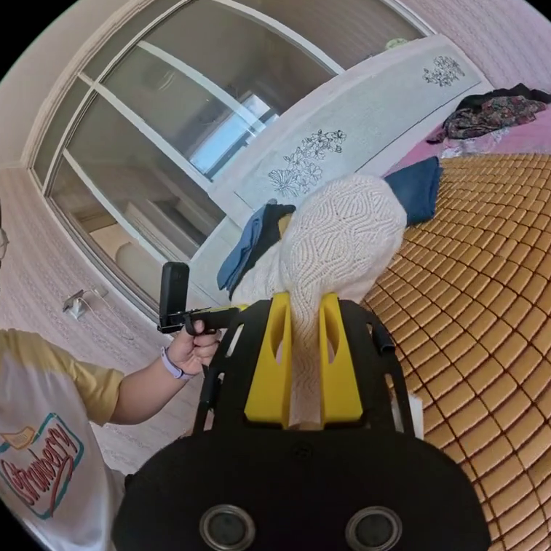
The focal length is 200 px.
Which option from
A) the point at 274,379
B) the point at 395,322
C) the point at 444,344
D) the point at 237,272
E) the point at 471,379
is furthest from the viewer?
the point at 237,272

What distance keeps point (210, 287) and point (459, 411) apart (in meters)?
1.37

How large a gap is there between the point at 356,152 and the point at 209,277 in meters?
1.12

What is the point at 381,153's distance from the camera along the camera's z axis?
82.7cm

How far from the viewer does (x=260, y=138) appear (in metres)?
0.90

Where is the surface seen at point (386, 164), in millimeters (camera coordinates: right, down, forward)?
(528, -562, 841)

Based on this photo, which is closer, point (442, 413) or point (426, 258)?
point (442, 413)

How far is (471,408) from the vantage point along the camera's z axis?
116mm

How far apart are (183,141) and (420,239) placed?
1.31m

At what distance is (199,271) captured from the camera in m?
1.32

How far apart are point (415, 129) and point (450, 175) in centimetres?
57.9

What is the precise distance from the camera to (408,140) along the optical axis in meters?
0.78

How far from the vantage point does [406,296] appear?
31.7 cm

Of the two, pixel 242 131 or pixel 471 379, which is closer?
pixel 471 379

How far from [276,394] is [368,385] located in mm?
32

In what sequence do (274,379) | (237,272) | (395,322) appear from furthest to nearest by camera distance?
(237,272) → (395,322) → (274,379)

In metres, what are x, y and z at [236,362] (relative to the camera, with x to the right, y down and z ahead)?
(-0.016, 0.033, 0.075)

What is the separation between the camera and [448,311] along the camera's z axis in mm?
224

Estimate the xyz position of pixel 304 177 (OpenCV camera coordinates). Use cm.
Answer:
(12.9, -47.3, 92.0)

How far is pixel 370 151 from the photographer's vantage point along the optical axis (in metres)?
0.83

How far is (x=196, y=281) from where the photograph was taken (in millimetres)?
1341

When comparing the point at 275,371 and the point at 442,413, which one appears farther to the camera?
the point at 442,413

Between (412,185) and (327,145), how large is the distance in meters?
0.55
